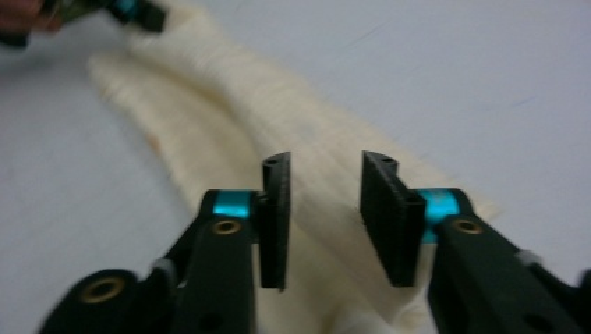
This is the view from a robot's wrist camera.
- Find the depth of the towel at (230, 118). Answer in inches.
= 8.0
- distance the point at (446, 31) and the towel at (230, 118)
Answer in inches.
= 7.7
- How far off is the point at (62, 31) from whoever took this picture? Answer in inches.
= 12.4
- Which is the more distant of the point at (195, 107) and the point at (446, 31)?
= point at (446, 31)
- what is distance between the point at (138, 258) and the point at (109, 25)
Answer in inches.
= 11.0
